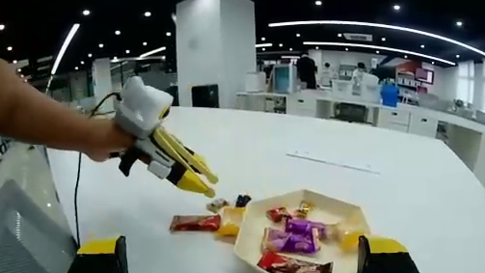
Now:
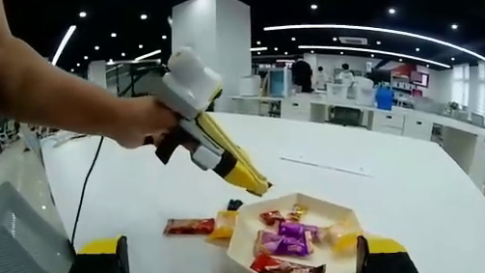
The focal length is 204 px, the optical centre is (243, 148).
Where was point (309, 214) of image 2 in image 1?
[316, 211]
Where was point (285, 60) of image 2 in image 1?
[290, 56]
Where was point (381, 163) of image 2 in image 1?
[387, 160]
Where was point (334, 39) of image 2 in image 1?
[338, 35]
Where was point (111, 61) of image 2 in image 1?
[115, 58]
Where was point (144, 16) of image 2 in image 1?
[147, 14]
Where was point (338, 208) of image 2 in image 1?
[345, 205]
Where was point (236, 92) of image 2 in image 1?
[242, 88]
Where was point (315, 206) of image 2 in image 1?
[322, 203]
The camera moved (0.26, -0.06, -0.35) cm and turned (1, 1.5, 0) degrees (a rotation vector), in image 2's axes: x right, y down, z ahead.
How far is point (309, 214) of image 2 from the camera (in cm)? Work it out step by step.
Match in image 1: (316, 211)
Lens distortion: too large to triangulate
Depth ≈ 34.8 cm
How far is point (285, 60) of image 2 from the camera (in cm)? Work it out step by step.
Match in image 1: (290, 56)
Lens distortion: too large to triangulate
Depth ≈ 552.3 cm
